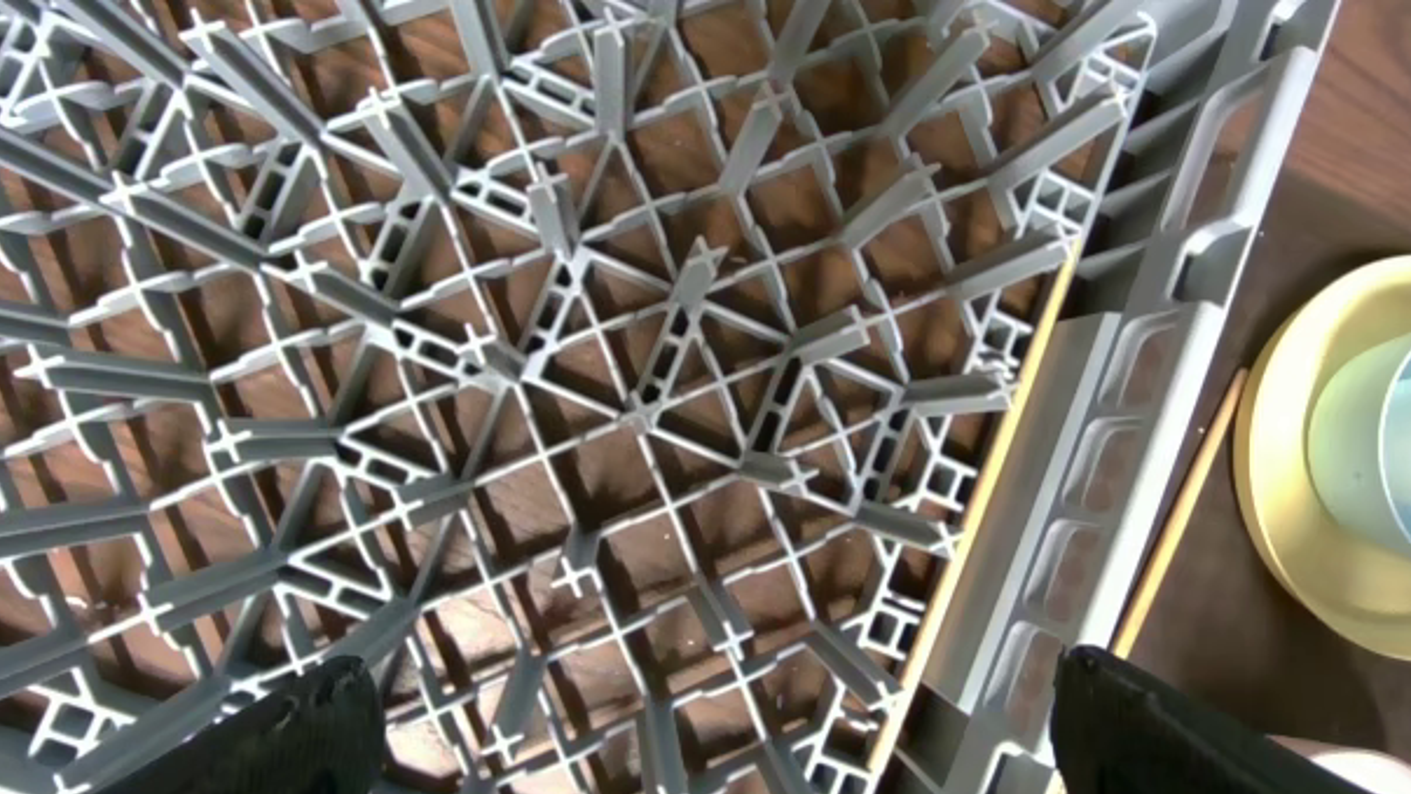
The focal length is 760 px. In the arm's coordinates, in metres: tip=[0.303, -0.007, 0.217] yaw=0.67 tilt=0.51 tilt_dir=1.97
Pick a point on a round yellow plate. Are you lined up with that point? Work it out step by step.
Round yellow plate: at (1381, 598)
Spot straight below the gripper: (624, 524)
Gap right in the picture ≈ 0.353 m
Gap up in the picture ≈ -0.036 m
Picture right, in the arm's axes = (cos(yaw), sin(yaw)) = (cos(0.67), sin(0.67)) = (0.784, 0.621)
Picture up, in the arm's axes = (-sin(yaw), cos(yaw)) = (-0.621, 0.784)
Move = gap right × picture right + gap up × picture up = 0.353 × (0.784, 0.621) + (-0.036) × (-0.621, 0.784) = (0.299, 0.191) m
Goal = tip + move = (0.303, -0.007) + (0.299, 0.191) = (0.602, 0.184) m
Distance to move = √(0.299² + 0.191²) = 0.355 m
Lined up (within 0.02 m)? 0.355 ≥ 0.02, so no
